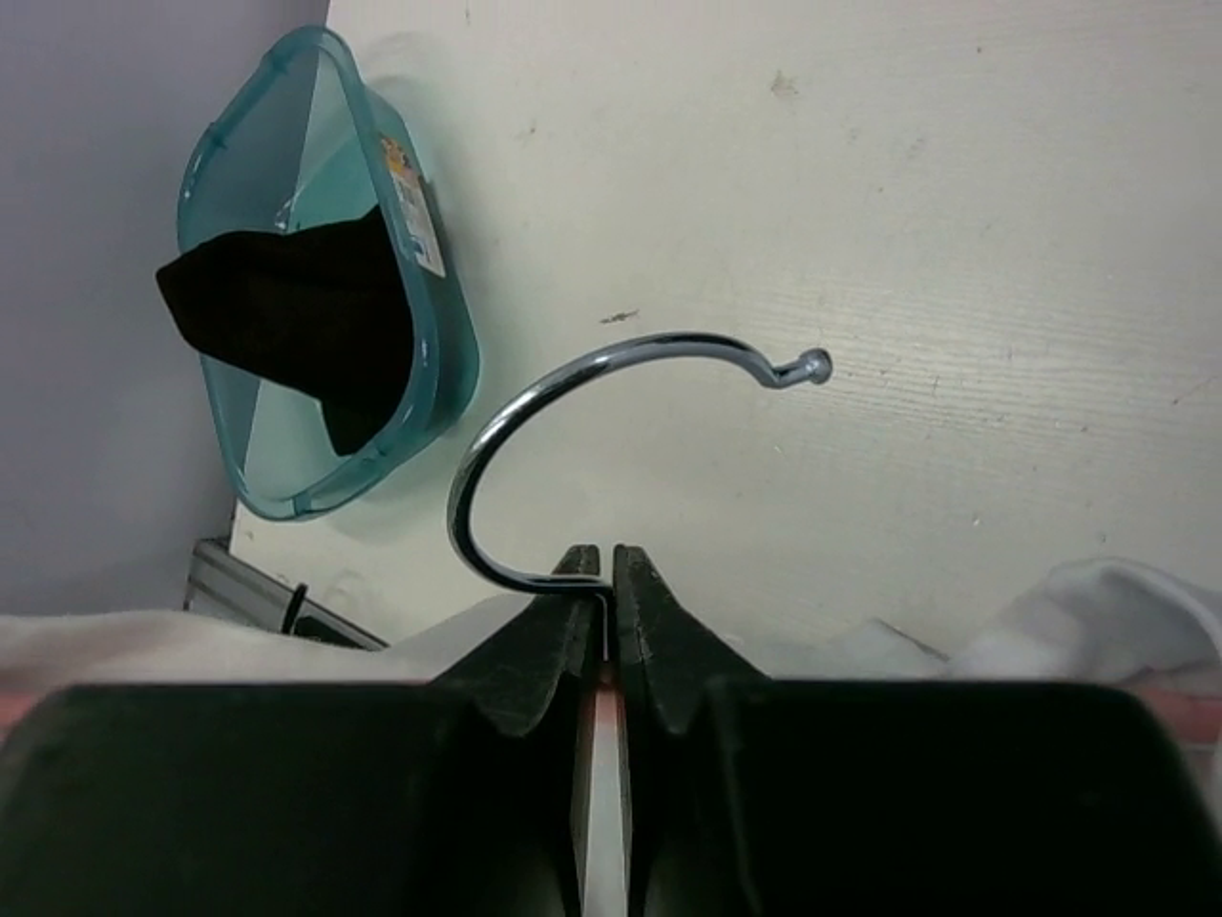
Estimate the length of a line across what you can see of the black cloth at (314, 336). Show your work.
True span ≈ 12.8 cm
Edge pixels: (220, 360), (409, 313)
Span in pixels = √((409 - 220)² + (360 - 313)²) = 195 px
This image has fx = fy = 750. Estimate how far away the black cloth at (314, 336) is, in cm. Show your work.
Distance = focal length · true span / span in pixels = 750 · 12.8 / 195 = 49.2 cm
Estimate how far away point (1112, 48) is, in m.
0.35
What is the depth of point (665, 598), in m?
0.11
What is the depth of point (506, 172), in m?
0.56
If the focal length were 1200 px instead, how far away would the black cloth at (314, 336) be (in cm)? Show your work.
Distance = focal length · true span / span in pixels = 1200 · 12.8 / 195 = 78.8 cm
